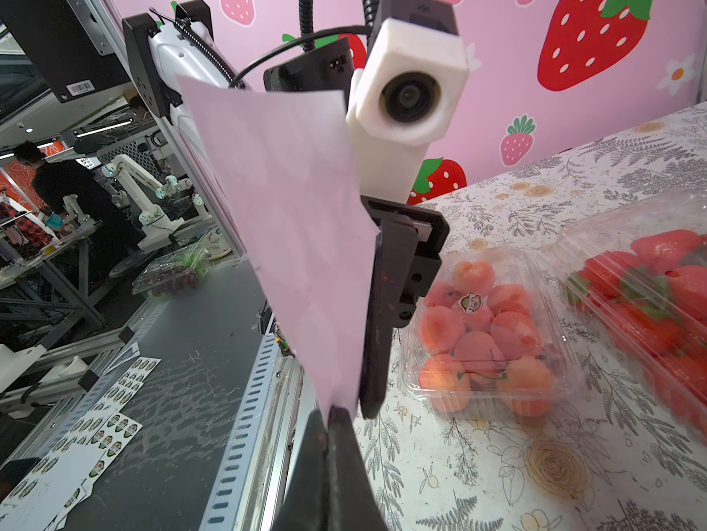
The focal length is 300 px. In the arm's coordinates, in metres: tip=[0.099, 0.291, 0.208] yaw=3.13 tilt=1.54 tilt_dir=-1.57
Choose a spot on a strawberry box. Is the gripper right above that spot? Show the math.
Strawberry box: pixel (678, 312)
Spot straight below the gripper: (328, 429)
Gap right in the picture ≈ 0.230 m
Gap up in the picture ≈ 0.120 m
Picture right, in the arm's axes = (cos(yaw), sin(yaw)) = (cos(3.13), sin(3.13)) = (-1.000, 0.012)
Picture up, in the arm's axes = (-sin(yaw), cos(yaw)) = (-0.012, -1.000)
Move = gap right * picture right + gap up * picture up = 0.230 * (-1.000, 0.012) + 0.120 * (-0.012, -1.000) = (-0.231, -0.117) m
Goal = tip + move = (0.099, 0.291) + (-0.231, -0.117) = (-0.132, 0.174) m
Length of the move = sqrt((-0.231)^2 + (-0.117)^2) = 0.259 m
Lined up (within 0.02 m)? 0.259 >= 0.02, so no
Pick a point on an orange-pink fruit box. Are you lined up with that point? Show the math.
Orange-pink fruit box: pixel (486, 330)
Spot straight below the gripper: (328, 429)
Gap right in the picture ≈ 0.109 m
Gap up in the picture ≈ 0.163 m
Picture right, in the arm's axes = (cos(yaw), sin(yaw)) = (cos(3.13), sin(3.13)) = (-1.000, 0.012)
Picture up, in the arm's axes = (-sin(yaw), cos(yaw)) = (-0.012, -1.000)
Move = gap right * picture right + gap up * picture up = 0.109 * (-1.000, 0.012) + 0.163 * (-0.012, -1.000) = (-0.111, -0.162) m
Goal = tip + move = (0.099, 0.291) + (-0.111, -0.162) = (-0.012, 0.129) m
Length of the move = sqrt((-0.111)^2 + (-0.162)^2) = 0.196 m
Lined up (within 0.02 m)? 0.196 >= 0.02, so no
